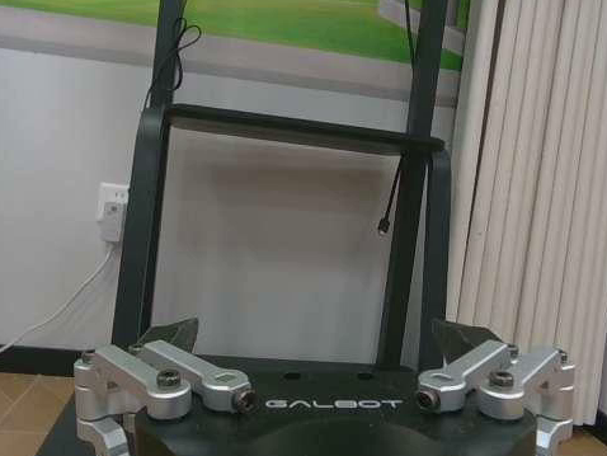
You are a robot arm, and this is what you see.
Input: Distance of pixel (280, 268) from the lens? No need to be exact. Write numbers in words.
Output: one hundred fourteen centimetres
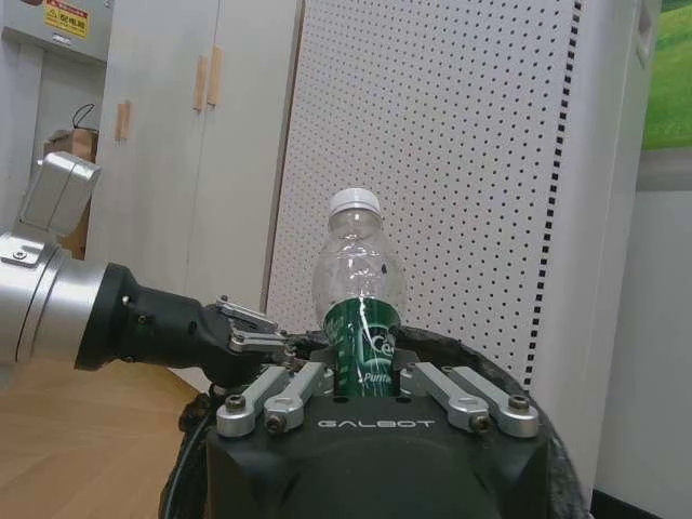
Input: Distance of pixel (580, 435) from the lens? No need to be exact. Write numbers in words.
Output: fifty-six centimetres
